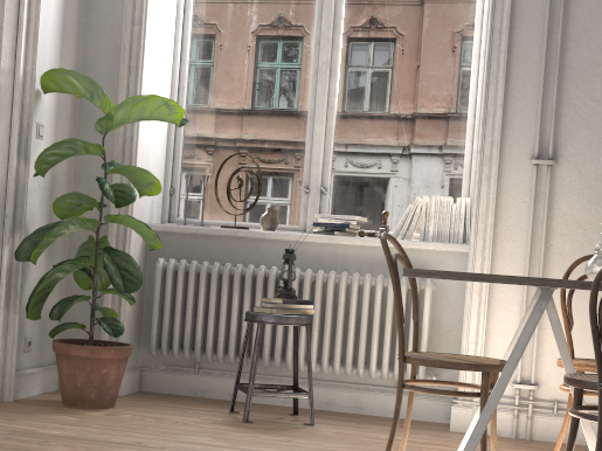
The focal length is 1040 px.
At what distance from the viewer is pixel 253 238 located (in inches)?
224

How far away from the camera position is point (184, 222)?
5865 millimetres

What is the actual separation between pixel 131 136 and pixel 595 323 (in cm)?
299

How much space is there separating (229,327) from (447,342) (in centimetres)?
119

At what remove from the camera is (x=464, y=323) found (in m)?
5.17

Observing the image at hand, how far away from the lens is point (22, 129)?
16.4 feet

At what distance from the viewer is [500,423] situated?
5088mm

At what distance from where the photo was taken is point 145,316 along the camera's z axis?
19.0 ft

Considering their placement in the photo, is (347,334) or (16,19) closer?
(16,19)

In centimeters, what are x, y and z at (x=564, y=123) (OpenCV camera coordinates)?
(128, -49, 514)

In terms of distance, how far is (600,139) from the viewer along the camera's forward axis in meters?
5.10

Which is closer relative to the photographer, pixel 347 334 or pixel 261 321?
pixel 261 321

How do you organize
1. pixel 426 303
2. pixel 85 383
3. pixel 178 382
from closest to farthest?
pixel 85 383
pixel 426 303
pixel 178 382

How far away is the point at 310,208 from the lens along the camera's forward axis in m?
5.83

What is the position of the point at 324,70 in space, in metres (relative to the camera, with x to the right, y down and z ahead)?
(0.13, -0.86, 5.86)

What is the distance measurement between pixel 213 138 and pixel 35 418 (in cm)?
213

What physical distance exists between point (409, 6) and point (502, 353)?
201cm

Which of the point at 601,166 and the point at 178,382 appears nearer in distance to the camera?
the point at 601,166

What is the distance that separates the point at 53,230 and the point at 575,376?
8.21 ft

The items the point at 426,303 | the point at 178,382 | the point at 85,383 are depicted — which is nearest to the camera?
the point at 85,383

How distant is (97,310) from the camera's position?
5091 millimetres

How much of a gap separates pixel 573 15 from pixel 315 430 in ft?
7.76

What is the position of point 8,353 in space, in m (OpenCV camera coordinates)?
(-1.42, 0.62, 4.96)
